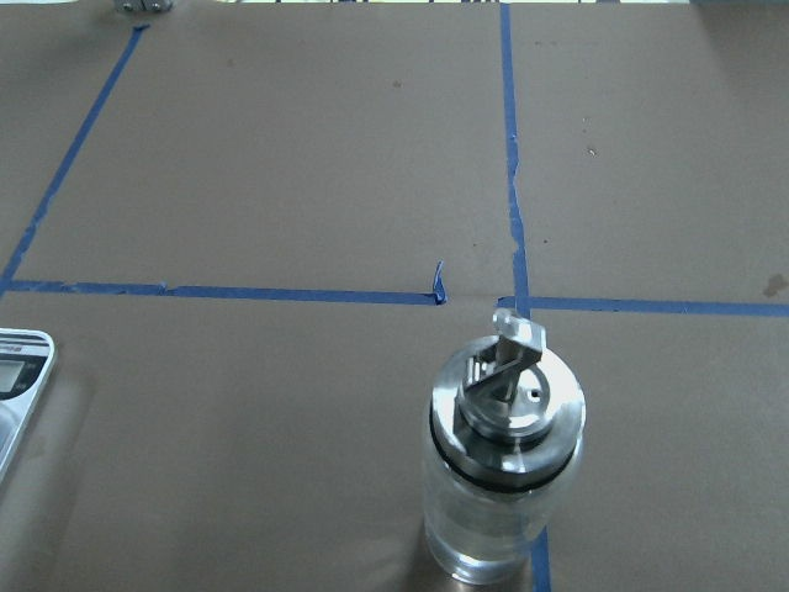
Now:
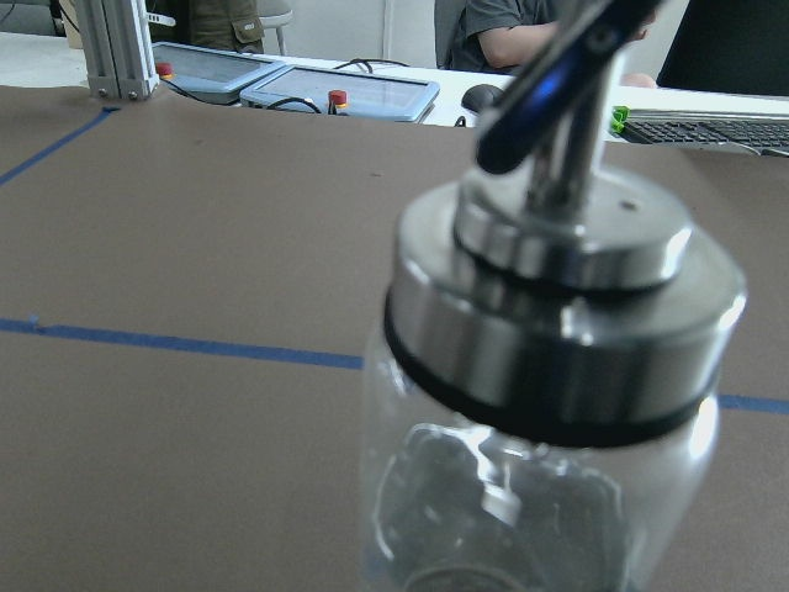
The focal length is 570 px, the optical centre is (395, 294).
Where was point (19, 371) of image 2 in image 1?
[169, 329]
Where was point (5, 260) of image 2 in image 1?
[119, 227]
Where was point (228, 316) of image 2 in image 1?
[301, 264]
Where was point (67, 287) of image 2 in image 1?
[175, 250]
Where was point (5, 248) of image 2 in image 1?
[114, 214]
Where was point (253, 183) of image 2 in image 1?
[291, 111]
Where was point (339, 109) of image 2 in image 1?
out of view
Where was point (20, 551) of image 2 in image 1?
[218, 456]
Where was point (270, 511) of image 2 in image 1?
[360, 418]
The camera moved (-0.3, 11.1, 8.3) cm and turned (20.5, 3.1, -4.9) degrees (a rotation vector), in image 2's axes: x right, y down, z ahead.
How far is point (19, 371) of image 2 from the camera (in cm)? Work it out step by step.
Same point in image 1: (169, 329)
Lens distortion: small
Without the rotation = (169, 329) rotated by (-20.5, -3.1, 4.9) degrees = (99, 527)
Shift in y = 527 - 371 = 156 px
Pixels from centre = 527 - 294 = 233 px
Depth = (focal length * move down - pixels from centre * move ahead) / shift = (570 * 11.1 - 233 * 8.3) / 156 = (6327 - 1933.9) / 156 = 4393.1 / 156 = 28.2 cm
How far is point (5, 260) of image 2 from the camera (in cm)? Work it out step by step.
Same point in image 1: (119, 227)
Lens distortion: small
Without the rotation = (119, 227) rotated by (-20.5, -3.1, 4.9) degrees = (73, 409)
Shift in y = 409 - 260 = 149 px
Pixels from centre = 409 - 294 = 115 px
Depth = (focal length * move down - pixels from centre * move ahead) / shift = (570 * 11.1 - 115 * 8.3) / 149 = (6327 - 954.5) / 149 = 5372.5 / 149 = 36.1 cm
